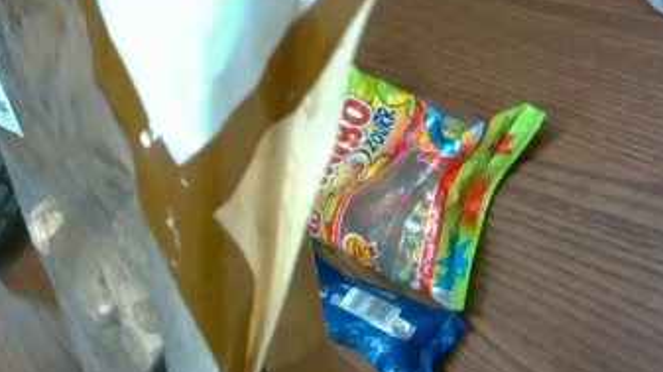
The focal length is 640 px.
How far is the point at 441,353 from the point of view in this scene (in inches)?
16.36

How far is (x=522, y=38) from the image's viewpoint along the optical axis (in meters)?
0.471

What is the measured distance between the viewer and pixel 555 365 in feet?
1.280

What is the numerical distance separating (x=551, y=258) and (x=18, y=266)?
0.543m

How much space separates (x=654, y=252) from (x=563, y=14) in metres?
0.170

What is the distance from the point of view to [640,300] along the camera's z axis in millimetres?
383

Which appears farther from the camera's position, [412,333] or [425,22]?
[425,22]

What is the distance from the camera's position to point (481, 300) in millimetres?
422

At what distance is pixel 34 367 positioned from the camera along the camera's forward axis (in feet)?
1.962

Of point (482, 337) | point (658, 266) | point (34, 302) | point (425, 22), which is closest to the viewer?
point (658, 266)

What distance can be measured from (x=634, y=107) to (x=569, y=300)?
0.403 ft

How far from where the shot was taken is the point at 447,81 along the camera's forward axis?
0.488 meters

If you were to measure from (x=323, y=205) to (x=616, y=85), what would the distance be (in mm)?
199

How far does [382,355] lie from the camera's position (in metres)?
0.403

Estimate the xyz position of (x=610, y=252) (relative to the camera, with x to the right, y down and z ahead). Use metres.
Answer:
(0.153, 0.036, 0.397)

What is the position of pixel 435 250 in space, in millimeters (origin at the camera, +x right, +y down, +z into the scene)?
(61, 39, 417)

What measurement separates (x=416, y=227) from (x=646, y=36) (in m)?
0.184

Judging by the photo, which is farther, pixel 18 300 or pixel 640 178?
pixel 18 300

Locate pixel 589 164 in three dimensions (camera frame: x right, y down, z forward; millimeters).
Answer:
(151, -14, 420)

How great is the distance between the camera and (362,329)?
16.13 inches

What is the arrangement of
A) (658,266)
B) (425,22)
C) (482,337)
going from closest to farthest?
(658,266) < (482,337) < (425,22)

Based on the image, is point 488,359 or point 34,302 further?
point 34,302

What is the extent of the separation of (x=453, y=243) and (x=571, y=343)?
8.1cm
